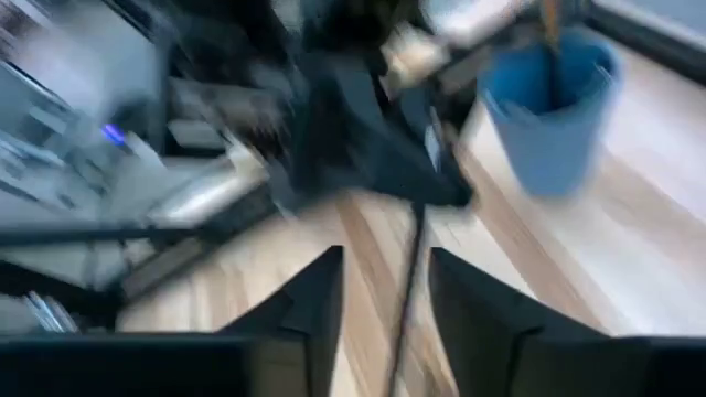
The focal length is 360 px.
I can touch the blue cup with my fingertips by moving 119 mm right, 15 mm up and 143 mm forward.
